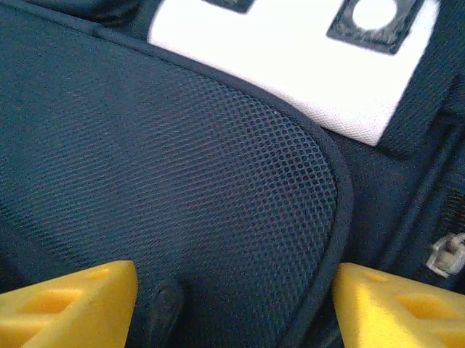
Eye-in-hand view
Using camera axes x right, y down, z forward, what displacement in centimetres would take the gripper's fingertips to the pocket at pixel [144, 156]? [-3.7, -4.1, 2.4]
pos of the metal zip slider relative to cam, x right, y down, z forward, in centimetres [6.9, 2.8, 9.0]
